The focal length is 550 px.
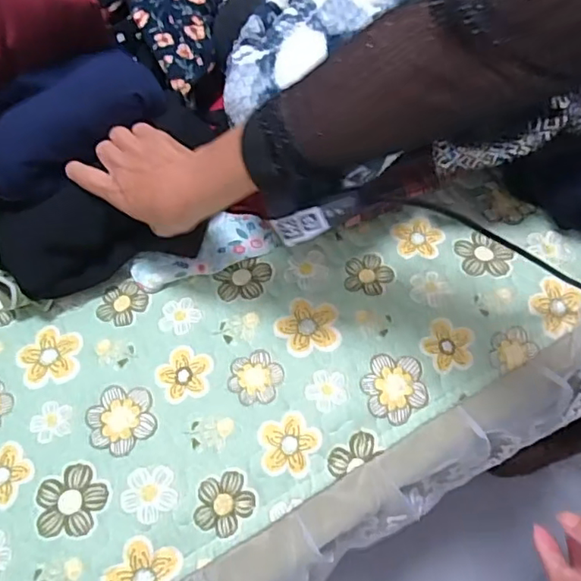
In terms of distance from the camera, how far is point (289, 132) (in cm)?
32.3

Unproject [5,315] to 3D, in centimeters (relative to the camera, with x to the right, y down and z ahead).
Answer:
(-26.0, 2.2, 49.8)

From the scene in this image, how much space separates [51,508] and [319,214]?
299 millimetres

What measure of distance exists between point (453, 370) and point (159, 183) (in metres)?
0.287

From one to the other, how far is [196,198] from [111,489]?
23.2 centimetres

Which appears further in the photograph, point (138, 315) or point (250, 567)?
point (138, 315)

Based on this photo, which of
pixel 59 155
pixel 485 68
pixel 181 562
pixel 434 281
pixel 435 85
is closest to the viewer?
pixel 485 68

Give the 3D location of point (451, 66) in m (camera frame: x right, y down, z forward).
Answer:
(0.076, -0.106, 0.257)

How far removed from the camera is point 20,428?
455mm

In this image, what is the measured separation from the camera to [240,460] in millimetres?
445

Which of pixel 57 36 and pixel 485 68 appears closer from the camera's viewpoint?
pixel 485 68

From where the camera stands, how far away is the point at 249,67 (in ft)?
1.301

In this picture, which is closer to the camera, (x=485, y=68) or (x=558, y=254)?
(x=485, y=68)

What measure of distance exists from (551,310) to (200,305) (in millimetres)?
315

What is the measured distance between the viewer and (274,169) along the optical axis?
336mm

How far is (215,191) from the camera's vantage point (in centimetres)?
38.4

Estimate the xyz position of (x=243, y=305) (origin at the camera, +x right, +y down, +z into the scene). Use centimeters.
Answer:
(-4.4, 1.2, 50.6)

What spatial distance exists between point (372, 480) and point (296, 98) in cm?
30.2

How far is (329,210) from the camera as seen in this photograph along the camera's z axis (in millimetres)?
366

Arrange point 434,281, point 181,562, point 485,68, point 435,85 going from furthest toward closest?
1. point 434,281
2. point 181,562
3. point 435,85
4. point 485,68

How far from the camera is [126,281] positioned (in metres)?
0.517

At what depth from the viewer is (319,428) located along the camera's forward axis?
0.457m
